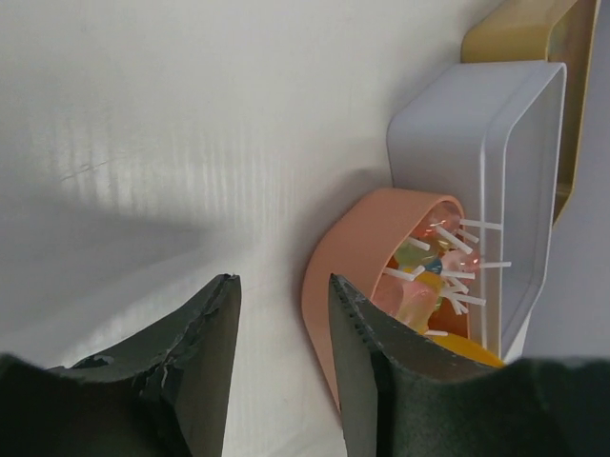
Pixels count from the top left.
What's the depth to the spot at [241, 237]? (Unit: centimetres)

17.3 cm

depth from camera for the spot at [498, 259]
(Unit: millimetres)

245 mm

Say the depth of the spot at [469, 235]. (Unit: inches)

9.3 in

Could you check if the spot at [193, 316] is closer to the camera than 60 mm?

no

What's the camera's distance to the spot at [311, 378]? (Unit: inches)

9.3 in

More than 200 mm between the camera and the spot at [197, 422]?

no

